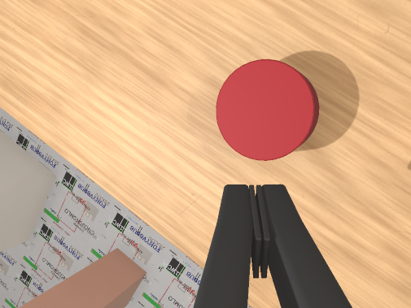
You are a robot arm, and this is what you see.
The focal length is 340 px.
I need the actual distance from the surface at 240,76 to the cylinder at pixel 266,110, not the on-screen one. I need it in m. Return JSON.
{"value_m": 0.020}
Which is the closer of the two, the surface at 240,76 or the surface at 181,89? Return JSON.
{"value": "surface at 240,76"}
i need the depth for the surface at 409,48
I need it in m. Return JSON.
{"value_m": 0.158}
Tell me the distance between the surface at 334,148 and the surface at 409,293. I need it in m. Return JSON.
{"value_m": 0.084}
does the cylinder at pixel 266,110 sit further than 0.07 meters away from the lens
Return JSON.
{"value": true}
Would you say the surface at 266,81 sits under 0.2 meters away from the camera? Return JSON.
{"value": true}
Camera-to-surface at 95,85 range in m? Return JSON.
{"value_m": 0.228}
